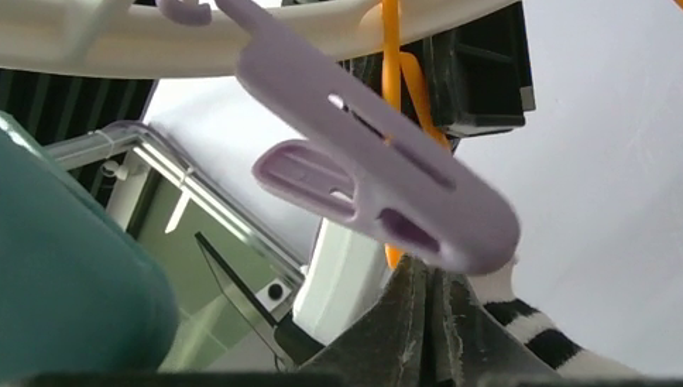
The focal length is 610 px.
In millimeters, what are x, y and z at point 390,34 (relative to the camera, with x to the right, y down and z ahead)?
(13, -40, 152)

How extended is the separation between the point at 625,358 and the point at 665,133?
306 mm

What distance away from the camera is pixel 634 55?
2.062 ft

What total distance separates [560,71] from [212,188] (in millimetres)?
582

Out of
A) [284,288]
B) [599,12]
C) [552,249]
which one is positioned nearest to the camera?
[599,12]

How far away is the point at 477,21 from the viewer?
0.641 feet

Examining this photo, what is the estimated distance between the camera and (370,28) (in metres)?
0.15

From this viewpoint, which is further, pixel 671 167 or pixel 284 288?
pixel 284 288

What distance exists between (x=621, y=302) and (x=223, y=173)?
0.62m

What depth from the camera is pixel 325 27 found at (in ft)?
0.49

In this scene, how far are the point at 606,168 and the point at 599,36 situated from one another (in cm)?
15.5

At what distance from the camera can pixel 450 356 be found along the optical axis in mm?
83

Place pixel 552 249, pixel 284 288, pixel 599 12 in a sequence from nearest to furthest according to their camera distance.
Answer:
pixel 599 12 < pixel 552 249 < pixel 284 288

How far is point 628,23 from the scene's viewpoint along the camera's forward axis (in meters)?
0.62

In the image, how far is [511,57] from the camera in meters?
0.20

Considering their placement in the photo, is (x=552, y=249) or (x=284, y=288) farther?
(x=284, y=288)

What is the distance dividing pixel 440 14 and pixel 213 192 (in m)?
0.88

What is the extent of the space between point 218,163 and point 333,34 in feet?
2.87

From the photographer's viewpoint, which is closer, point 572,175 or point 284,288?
point 572,175

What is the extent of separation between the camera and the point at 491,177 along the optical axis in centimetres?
76.1

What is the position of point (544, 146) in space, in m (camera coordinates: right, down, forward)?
(0.246, -0.058, 0.715)

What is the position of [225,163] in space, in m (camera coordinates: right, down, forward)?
(-0.177, -0.048, 0.997)

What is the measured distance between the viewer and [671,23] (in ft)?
1.97
